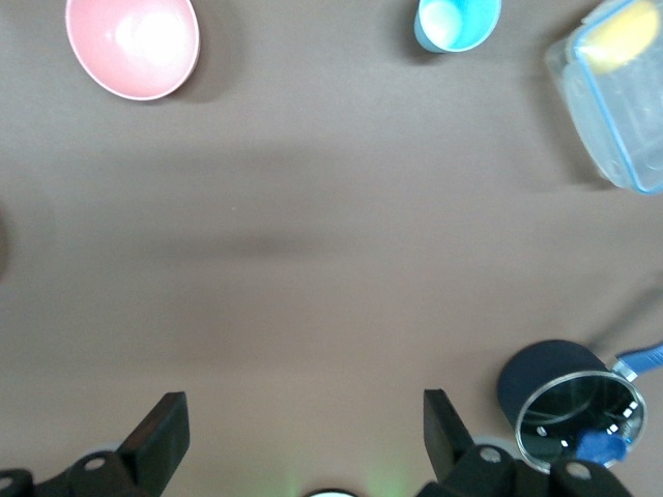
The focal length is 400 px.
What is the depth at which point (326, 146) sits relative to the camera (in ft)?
1.645

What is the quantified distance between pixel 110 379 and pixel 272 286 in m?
0.308

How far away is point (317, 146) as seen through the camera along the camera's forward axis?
0.502 metres

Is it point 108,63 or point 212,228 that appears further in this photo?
point 212,228

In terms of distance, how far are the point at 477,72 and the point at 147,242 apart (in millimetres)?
474

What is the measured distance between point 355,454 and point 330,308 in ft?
0.893

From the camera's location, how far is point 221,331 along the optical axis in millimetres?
588

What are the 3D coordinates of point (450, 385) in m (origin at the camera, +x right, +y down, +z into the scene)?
(0.178, 0.209, 0.615)

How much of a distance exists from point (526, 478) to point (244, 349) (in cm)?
53.7

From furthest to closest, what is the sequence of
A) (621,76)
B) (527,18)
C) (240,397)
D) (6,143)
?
(240,397) > (6,143) > (527,18) > (621,76)

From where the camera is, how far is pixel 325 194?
52.2 centimetres

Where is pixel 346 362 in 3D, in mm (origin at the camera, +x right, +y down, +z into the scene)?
(19, 170, 603)

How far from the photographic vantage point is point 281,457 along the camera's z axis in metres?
0.664

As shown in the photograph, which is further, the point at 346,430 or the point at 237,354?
the point at 346,430

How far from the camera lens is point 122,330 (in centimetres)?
59.0

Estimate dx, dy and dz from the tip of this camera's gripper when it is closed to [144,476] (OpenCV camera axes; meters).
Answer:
(-0.044, 0.006, -0.049)

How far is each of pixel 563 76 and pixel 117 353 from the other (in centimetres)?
69.3

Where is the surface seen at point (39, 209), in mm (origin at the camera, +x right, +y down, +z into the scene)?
(-393, -54, 530)

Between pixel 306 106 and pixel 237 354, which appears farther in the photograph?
pixel 237 354

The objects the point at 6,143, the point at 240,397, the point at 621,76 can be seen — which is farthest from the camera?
the point at 240,397

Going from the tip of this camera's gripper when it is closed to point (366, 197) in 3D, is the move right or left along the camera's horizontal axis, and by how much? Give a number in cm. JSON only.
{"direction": "right", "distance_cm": 5.3}

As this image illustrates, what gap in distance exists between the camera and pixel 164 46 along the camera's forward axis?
45.7cm

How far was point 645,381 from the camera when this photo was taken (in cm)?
60.8

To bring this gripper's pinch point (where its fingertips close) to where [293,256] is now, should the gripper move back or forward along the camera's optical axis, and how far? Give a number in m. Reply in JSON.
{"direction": "forward", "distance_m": 0.386}

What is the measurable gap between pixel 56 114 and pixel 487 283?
602mm

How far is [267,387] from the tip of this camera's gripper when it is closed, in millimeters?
488

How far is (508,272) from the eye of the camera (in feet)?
1.817
